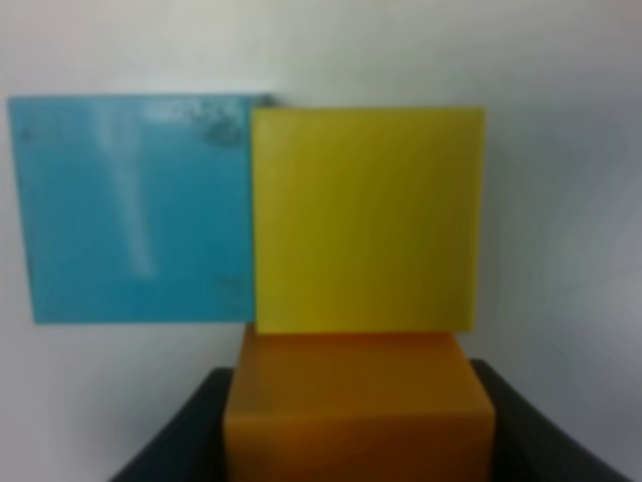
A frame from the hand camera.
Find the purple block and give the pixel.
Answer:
Purple block not found
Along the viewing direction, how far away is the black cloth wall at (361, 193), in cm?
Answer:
No black cloth wall visible
Where in the image do you see a blue block, and how far from the camera (in cm)?
Answer:
(135, 206), 12 cm
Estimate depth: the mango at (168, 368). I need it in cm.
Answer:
No mango in this image
Give the depth of point (55, 108) relative to the camera. I need it in cm.
Answer:
About 12 cm
